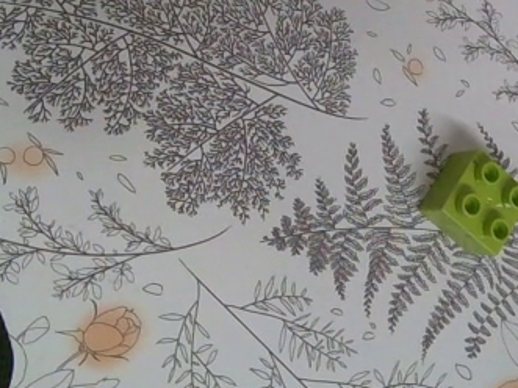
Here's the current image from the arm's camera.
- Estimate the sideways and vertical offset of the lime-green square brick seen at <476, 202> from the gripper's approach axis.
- 2.8 inches to the right, 2.7 inches down
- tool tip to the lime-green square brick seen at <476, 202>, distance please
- About 6.6 inches
